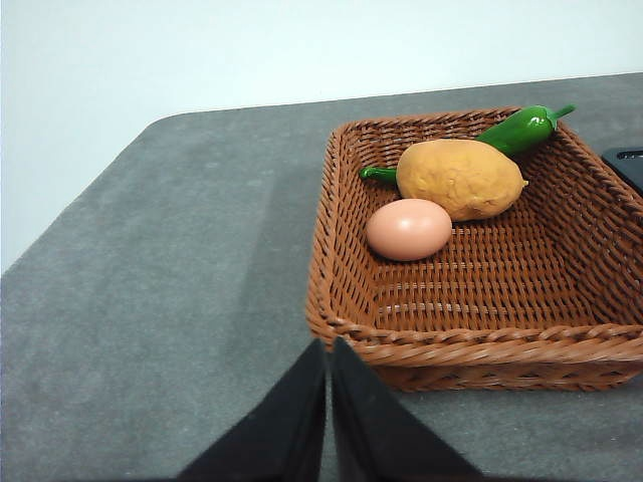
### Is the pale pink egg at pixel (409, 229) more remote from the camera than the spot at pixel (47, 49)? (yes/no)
no

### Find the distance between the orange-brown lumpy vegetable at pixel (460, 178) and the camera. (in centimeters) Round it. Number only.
33

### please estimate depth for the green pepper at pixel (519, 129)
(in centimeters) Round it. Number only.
37

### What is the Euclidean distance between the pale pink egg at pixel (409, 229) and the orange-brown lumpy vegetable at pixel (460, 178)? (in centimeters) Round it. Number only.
6

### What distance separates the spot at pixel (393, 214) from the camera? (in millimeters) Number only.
309

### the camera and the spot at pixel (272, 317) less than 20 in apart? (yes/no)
yes

